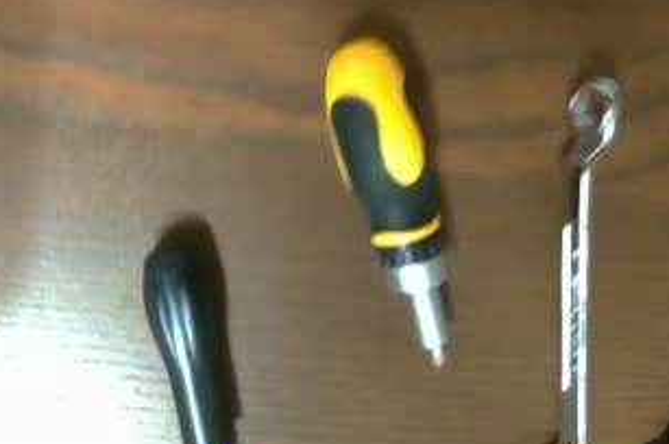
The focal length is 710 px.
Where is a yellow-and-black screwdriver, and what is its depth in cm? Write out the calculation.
Location: (375, 133)
Edges: (368, 212), (437, 191)
Apparent size = sqrt((437 - 368)^2 + (212 - 191)^2) = 72 px
Physical size: about 2.4 cm
Distance from the camera = focal length * physical size / apparent size = 710 * 2.4 / 72 = 23.7 cm
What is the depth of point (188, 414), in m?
0.25
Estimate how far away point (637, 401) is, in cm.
27.9
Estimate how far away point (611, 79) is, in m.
0.26
